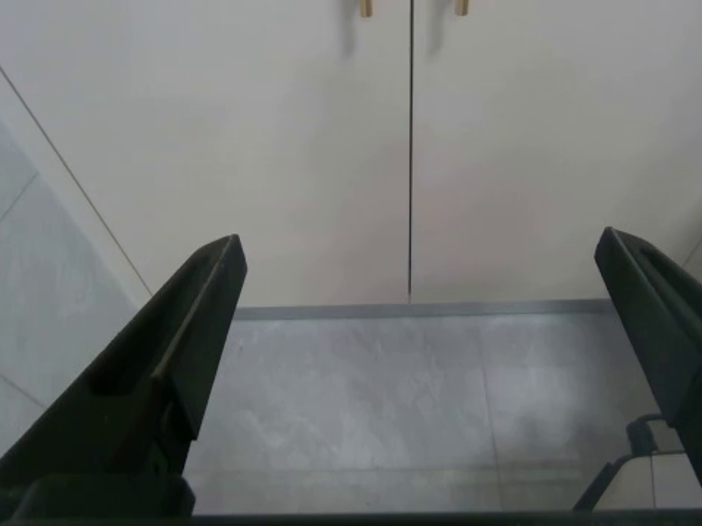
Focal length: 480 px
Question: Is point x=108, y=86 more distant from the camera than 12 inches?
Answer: Yes.

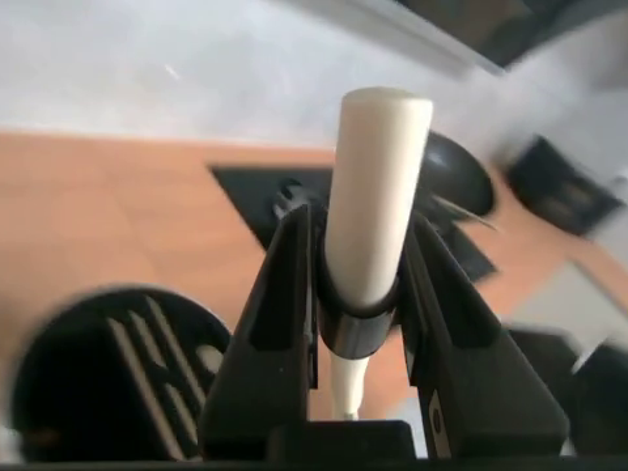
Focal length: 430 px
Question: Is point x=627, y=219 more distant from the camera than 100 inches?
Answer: No.

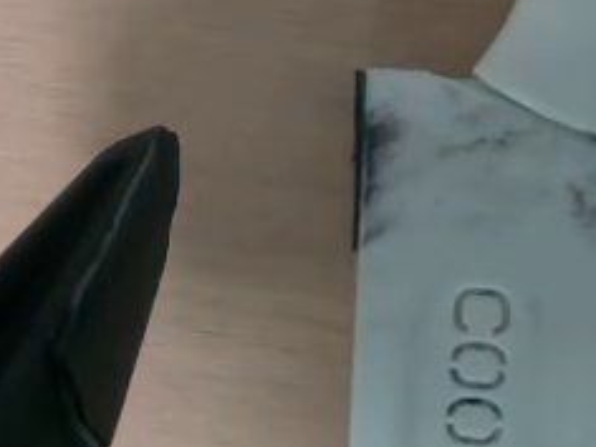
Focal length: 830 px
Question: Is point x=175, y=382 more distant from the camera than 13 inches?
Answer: No.

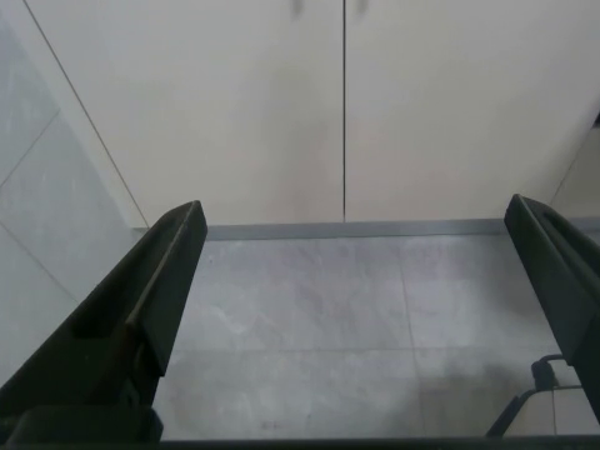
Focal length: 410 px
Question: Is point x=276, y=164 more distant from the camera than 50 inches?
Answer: No.

